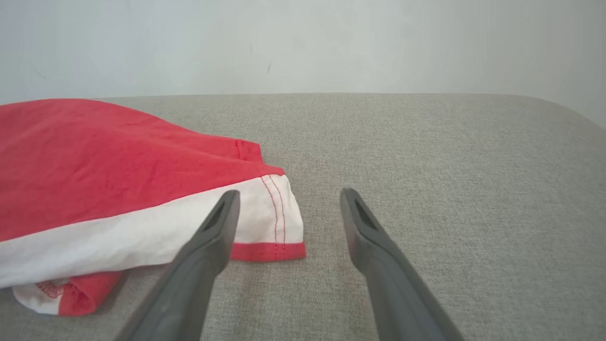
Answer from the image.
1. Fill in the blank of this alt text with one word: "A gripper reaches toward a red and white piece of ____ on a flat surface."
fabric
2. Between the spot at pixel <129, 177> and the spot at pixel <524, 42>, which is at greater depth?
the spot at pixel <524, 42>
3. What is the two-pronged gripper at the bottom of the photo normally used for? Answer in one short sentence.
It is used to grasp and hold objects.
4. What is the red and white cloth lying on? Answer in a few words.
a grey textured surface
